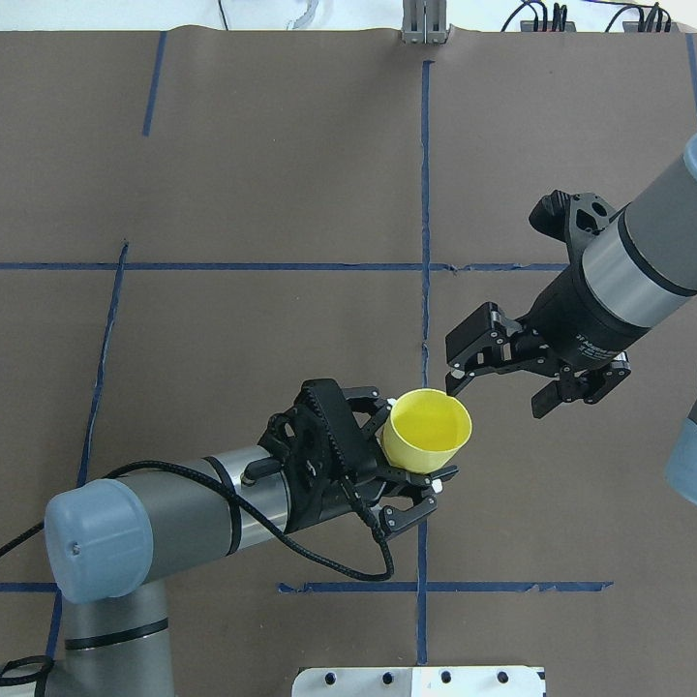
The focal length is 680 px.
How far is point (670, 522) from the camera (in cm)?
78.7
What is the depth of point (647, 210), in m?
0.426
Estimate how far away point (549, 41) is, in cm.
103.5
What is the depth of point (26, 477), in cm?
79.4
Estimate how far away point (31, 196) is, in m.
0.932
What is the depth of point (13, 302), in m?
0.871
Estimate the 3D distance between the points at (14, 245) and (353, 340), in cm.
47.5
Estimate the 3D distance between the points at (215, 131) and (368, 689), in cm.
75.9
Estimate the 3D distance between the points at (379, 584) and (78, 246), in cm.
59.2
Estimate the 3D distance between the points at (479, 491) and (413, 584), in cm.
12.8
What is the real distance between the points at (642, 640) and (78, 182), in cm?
92.6
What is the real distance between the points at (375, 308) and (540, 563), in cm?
37.2
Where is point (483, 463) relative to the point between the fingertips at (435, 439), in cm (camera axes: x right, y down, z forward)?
5.6, 4.9, 15.4
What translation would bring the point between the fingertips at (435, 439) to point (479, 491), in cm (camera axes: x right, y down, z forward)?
5.1, 8.0, 14.4
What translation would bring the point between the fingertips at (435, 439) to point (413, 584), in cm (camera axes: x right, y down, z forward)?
-2.5, 17.6, 10.5
